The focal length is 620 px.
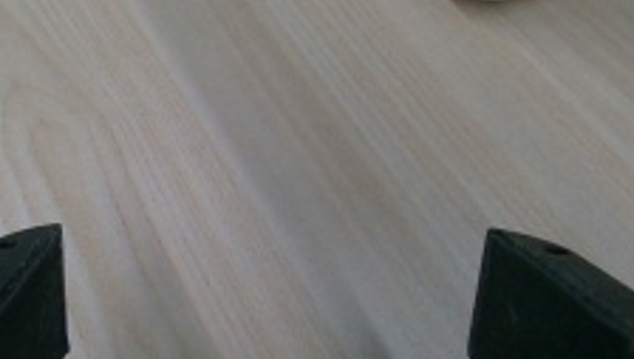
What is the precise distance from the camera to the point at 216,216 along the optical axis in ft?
0.45

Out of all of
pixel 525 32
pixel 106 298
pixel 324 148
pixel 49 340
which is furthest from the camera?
pixel 525 32

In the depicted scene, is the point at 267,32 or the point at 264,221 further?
the point at 267,32

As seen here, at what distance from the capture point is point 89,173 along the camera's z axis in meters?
0.14

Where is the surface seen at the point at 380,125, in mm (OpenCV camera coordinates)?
(14, -13, 154)

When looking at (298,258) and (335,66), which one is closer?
(298,258)

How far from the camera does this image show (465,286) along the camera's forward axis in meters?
0.14

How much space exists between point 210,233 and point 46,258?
0.06 metres

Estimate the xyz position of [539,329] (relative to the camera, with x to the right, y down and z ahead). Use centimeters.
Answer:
(2.8, 1.9, 8.3)

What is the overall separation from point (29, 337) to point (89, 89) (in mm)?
90

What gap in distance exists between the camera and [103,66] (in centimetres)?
15.3

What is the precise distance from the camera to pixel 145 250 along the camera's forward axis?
0.433ft

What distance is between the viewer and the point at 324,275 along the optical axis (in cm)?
13.5

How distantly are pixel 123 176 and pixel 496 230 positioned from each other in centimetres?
8.4

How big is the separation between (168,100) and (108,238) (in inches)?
1.54

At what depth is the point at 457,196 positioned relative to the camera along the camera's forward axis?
5.81 inches

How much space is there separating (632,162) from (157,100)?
0.370 ft

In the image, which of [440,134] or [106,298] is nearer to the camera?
[106,298]

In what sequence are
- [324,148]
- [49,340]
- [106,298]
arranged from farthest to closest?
[324,148]
[106,298]
[49,340]

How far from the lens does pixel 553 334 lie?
8.1 centimetres

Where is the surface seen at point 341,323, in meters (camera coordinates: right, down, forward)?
(0.005, 0.030, 0.130)

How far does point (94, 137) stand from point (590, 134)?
0.12 metres

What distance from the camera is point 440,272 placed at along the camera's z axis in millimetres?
139
